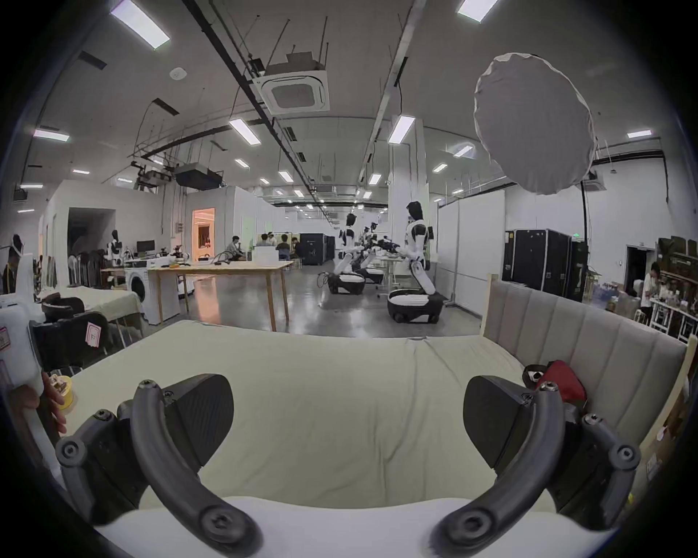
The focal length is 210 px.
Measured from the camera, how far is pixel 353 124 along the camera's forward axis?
218.41 inches

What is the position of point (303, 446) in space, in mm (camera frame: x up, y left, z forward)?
(-423, 117, 403)

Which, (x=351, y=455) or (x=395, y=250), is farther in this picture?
(x=395, y=250)

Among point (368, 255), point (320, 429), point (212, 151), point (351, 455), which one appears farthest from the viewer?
point (212, 151)

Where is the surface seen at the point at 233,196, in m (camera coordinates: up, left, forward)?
(2.826, 3.944, 5.950)

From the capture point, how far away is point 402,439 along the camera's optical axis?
42.9cm

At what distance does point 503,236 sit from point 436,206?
1996mm

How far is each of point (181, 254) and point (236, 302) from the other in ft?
4.911

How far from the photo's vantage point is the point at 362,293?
13.567ft

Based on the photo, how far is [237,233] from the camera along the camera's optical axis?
6358 mm

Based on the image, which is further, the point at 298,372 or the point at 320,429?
the point at 298,372

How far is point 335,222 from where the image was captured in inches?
303.60

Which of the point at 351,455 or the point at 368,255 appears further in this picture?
the point at 368,255

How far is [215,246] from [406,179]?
21.850 ft

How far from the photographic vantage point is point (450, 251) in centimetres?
332.6

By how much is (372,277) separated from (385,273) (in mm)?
327

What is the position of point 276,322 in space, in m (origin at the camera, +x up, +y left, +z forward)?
(-0.547, 0.912, 2.465)

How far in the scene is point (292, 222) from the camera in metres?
7.857

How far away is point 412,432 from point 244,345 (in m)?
0.857

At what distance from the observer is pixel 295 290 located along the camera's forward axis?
4290 mm

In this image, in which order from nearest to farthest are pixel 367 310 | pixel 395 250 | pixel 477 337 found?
1. pixel 477 337
2. pixel 395 250
3. pixel 367 310

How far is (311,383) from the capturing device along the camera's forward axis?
2.259ft

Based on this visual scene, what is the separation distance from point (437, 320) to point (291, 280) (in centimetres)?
392.8
